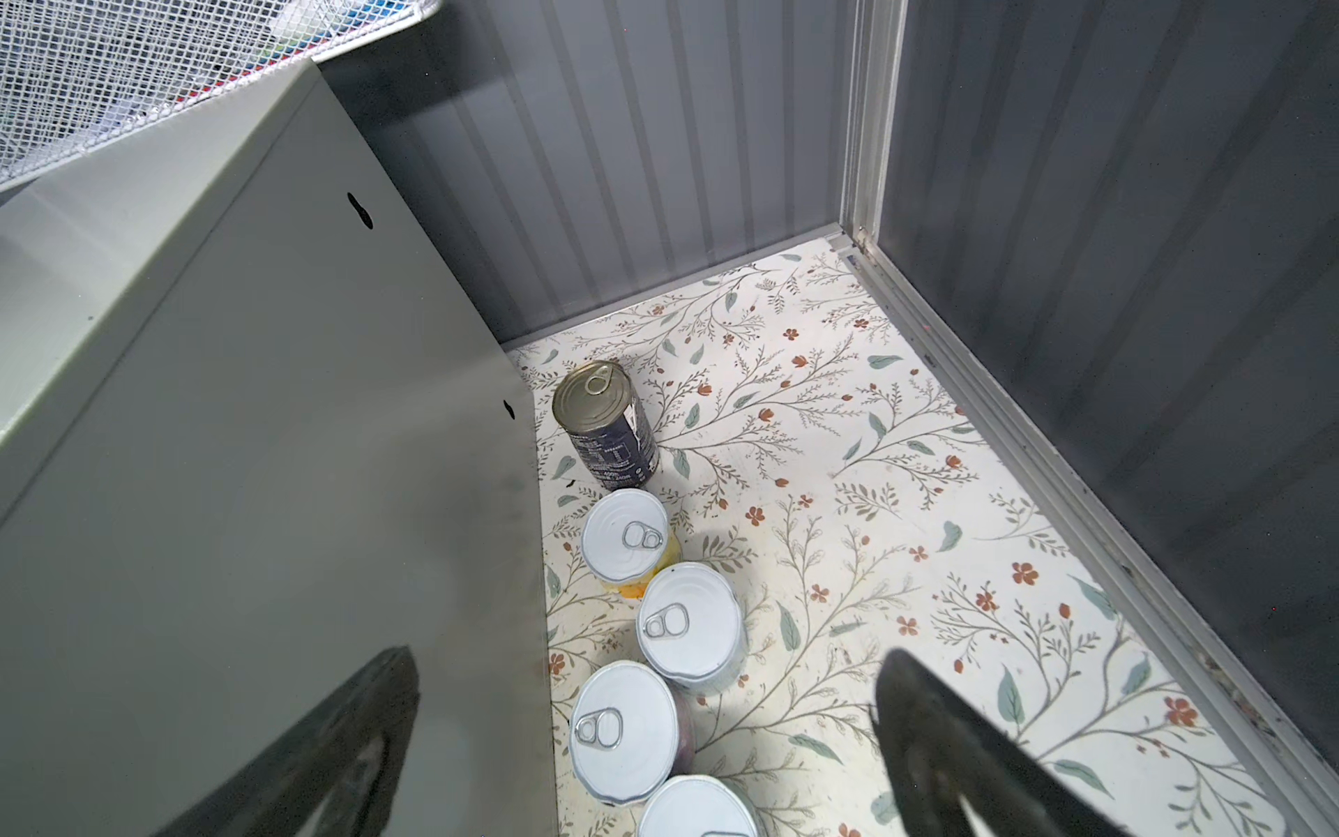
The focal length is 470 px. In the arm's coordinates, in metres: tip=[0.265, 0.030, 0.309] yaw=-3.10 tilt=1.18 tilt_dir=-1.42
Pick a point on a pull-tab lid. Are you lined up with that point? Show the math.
Pull-tab lid: pixel (625, 719)
Going straight down, the gripper lands at: (754, 784)
Gap right in the image ≈ -0.075 m
Gap up in the image ≈ 0.030 m
Image right, in the arm's axes = (cos(yaw), sin(yaw)) = (cos(-3.10), sin(-3.10)) = (-0.999, -0.042)
Image up, in the arm's axes = (-sin(yaw), cos(yaw)) = (0.042, -0.999)
Move = gap right · image right + gap up · image up = -0.075 · (-0.999, -0.042) + 0.030 · (0.042, -0.999) = (0.076, -0.027) m
Goal = tip + move = (0.265, 0.030) + (0.076, -0.027) = (0.341, 0.003) m
Distance to move = √(0.076² + (-0.027)²) = 0.081 m
Lined up (within 0.02 m)? 0.081 ≥ 0.02, so no
